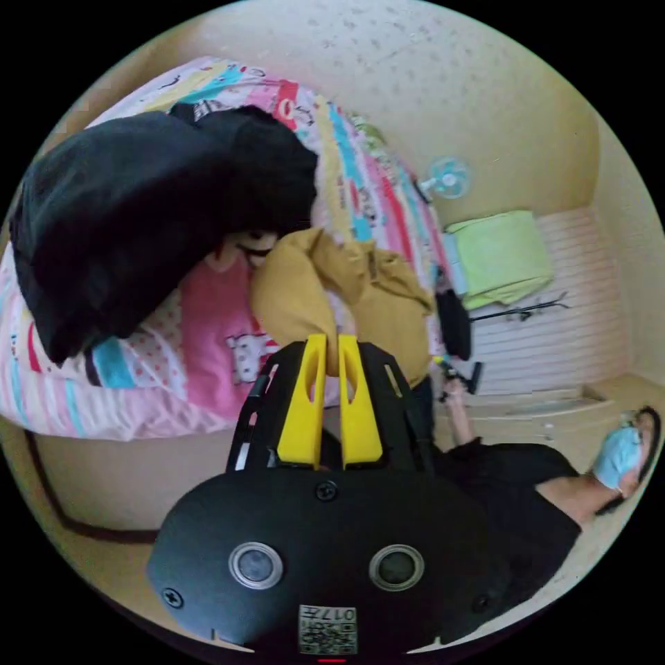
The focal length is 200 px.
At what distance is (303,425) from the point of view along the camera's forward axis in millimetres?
70

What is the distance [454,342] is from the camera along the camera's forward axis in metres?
0.919

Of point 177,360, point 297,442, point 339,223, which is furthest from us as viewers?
point 339,223

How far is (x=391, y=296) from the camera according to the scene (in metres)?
0.611

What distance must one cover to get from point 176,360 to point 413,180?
5.837 ft

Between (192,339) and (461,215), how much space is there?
258.9cm

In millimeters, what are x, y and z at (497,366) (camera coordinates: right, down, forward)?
(2049, 350, 1971)

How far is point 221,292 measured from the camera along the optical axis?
0.934 feet

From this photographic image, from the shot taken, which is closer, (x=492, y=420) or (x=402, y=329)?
(x=402, y=329)

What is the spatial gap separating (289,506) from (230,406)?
27.3cm

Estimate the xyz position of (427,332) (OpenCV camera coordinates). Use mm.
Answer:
(388, -27, 783)

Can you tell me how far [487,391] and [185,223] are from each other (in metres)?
3.012

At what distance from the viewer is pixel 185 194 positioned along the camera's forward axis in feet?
0.387

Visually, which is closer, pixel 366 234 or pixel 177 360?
pixel 177 360

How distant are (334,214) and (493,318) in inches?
95.36

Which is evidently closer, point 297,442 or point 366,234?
point 297,442

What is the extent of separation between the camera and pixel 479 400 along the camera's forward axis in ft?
7.078

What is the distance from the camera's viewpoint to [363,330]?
19.77 inches

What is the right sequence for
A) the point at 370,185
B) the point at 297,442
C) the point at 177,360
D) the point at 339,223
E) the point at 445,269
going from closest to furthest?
1. the point at 297,442
2. the point at 177,360
3. the point at 339,223
4. the point at 370,185
5. the point at 445,269

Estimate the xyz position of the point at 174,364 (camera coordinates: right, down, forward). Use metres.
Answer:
(-0.223, 0.036, 0.214)

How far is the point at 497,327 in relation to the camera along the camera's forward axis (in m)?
1.931

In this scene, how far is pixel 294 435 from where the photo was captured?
0.067 meters

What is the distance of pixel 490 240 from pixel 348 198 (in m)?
2.062
